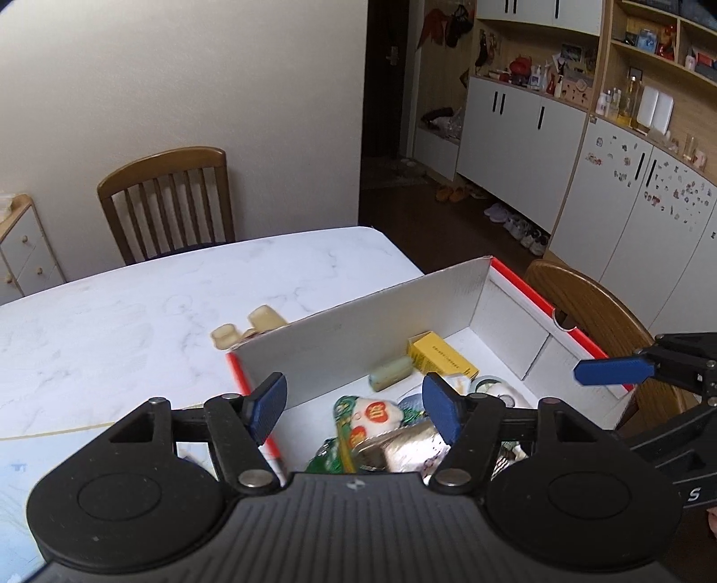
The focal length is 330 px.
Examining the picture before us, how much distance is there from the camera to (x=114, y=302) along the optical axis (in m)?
0.42

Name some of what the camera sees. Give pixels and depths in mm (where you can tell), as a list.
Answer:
- pale green cylinder [390, 376]: 334 mm
- table [135, 323]: 390 mm
- tape roll [493, 388]
- snack pouch [368, 415]: 267 mm
- box [515, 329]: 337 mm
- yellow carton [442, 357]: 333 mm

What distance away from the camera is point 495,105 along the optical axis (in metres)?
1.82

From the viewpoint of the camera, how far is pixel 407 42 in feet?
7.48

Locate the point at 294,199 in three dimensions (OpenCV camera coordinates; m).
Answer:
(-0.234, -0.389, 1.260)

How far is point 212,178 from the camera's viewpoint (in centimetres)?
100.1

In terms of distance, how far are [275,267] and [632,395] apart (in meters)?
0.47

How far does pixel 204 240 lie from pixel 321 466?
107.1cm

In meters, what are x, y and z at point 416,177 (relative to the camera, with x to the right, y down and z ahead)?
(0.527, -1.032, 2.693)

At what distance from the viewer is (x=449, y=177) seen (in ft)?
8.32

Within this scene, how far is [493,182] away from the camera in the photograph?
209.9 centimetres

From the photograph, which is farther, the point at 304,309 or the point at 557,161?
the point at 557,161

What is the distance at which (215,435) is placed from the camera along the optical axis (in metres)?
0.08

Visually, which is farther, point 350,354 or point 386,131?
point 386,131

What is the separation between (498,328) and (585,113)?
1.72 meters

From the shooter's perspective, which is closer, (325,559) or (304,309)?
(325,559)

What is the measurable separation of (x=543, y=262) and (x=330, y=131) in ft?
3.06

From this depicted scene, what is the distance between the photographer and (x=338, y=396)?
0.33 metres
